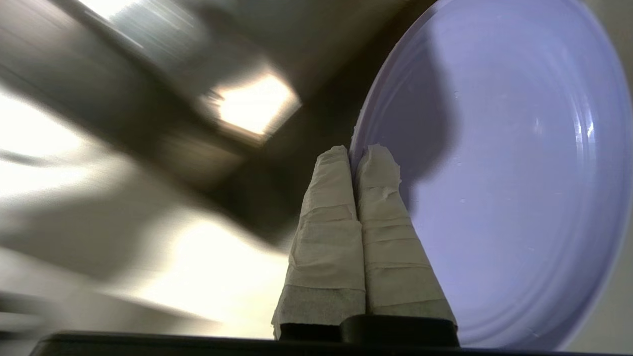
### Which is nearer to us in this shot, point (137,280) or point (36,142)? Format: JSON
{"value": "point (36,142)"}

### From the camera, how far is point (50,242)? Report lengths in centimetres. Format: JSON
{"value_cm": 22.3}

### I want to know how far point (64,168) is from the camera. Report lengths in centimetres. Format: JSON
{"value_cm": 20.8}

